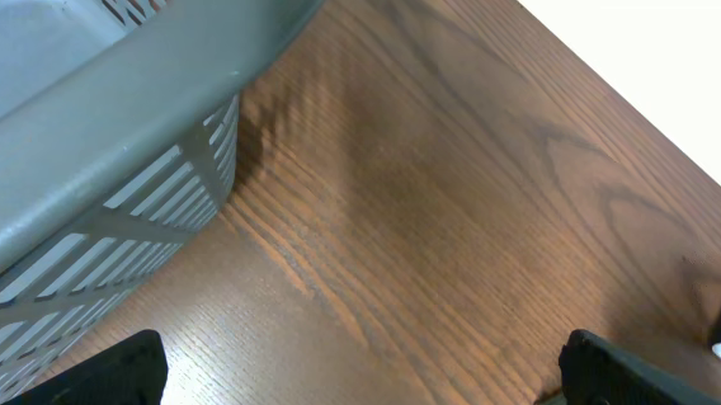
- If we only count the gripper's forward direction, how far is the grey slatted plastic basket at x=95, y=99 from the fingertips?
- 1.1 centimetres
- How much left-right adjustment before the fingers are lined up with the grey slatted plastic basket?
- left 5.1 centimetres
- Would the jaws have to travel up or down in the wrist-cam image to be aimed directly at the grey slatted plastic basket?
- up
